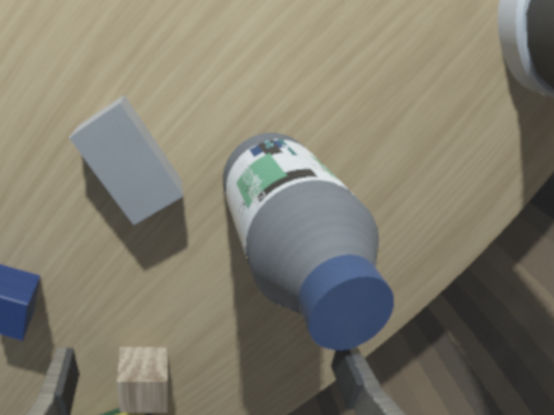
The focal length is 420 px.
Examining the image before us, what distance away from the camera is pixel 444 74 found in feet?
0.78

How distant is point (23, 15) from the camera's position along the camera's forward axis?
0.547 feet

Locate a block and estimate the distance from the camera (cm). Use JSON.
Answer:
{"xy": [127, 160], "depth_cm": 19.0}

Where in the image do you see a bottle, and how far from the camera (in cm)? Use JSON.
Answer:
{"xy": [307, 240], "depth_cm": 14.2}

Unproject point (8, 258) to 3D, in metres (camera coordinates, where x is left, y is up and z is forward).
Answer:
(0.163, -0.030, 0.216)

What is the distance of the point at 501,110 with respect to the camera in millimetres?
259

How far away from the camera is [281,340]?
0.962 ft

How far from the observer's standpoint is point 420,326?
613 mm

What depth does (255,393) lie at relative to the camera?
1.027ft

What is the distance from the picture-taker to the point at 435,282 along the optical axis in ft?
1.01

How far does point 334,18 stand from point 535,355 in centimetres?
47.9

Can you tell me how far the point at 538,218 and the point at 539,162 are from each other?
350 mm

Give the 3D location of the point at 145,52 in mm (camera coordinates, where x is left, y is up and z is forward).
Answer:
(62, 79, 193)

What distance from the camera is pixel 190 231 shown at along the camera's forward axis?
24.0 cm

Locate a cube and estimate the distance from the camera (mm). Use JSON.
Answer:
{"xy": [6, 301], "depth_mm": 195}
